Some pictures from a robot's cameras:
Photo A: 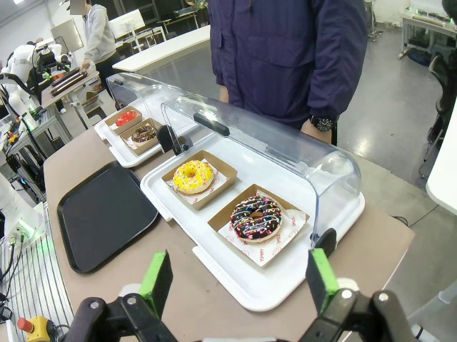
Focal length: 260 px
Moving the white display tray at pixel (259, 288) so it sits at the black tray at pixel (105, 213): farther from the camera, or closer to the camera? farther
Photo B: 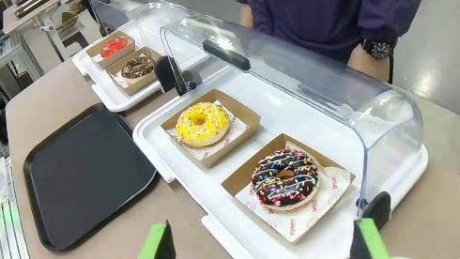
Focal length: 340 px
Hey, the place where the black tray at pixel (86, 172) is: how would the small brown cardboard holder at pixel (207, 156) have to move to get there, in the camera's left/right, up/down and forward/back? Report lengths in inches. 9.9 to the left, 1.7 down, 3.5 forward
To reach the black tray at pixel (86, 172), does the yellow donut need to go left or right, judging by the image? left
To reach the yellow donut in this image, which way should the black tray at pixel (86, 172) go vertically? up
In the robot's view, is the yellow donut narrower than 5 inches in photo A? Yes.
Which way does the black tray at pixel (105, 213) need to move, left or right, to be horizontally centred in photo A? right
